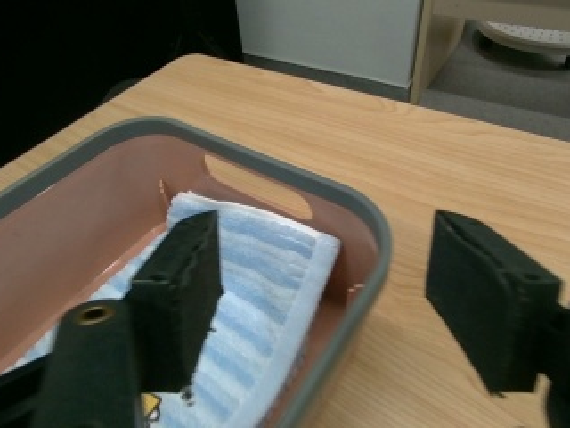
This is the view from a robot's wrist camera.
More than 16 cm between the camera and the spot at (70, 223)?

Yes.

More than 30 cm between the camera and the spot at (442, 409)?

No.

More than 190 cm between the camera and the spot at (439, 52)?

No.

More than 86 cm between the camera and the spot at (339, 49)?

Yes.

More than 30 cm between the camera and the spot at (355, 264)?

No.

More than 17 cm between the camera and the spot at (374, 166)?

Yes.

